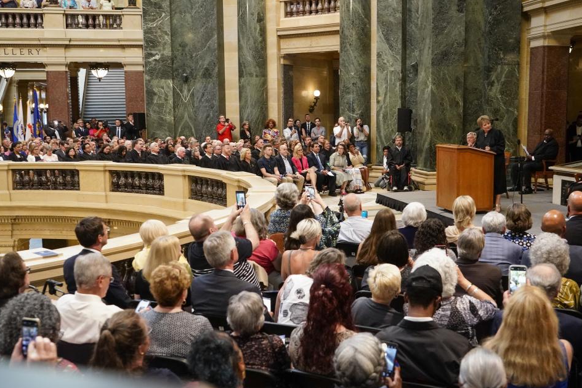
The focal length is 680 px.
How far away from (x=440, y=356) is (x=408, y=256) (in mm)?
1669

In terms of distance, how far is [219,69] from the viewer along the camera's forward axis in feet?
64.8

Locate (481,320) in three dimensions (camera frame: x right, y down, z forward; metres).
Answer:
(1.13, 0.75, 4.05)

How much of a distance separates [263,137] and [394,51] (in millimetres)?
4046

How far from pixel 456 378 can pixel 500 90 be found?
1277 centimetres

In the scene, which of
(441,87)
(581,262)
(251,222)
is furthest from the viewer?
(441,87)

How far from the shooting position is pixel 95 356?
114 inches

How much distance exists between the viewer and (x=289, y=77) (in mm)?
22800

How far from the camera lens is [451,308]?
158 inches

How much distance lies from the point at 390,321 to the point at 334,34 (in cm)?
1857

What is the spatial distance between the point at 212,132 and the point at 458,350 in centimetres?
1667

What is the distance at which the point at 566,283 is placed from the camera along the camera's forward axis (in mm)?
4471

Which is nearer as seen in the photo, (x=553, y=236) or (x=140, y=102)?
(x=553, y=236)

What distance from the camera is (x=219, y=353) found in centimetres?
273

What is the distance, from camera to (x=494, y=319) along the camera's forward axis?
405 centimetres

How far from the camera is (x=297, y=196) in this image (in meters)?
7.22

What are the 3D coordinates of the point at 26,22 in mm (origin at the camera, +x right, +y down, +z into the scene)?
(-9981, -6479, 25836)

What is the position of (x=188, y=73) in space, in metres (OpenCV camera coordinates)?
(-2.96, -3.49, 19.81)

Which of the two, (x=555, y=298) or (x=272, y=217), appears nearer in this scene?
(x=555, y=298)

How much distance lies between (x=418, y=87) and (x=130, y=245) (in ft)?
33.8

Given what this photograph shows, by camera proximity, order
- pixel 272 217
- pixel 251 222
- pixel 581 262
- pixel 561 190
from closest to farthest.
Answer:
pixel 581 262 → pixel 251 222 → pixel 272 217 → pixel 561 190

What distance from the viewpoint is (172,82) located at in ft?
65.2

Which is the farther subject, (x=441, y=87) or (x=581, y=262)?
(x=441, y=87)
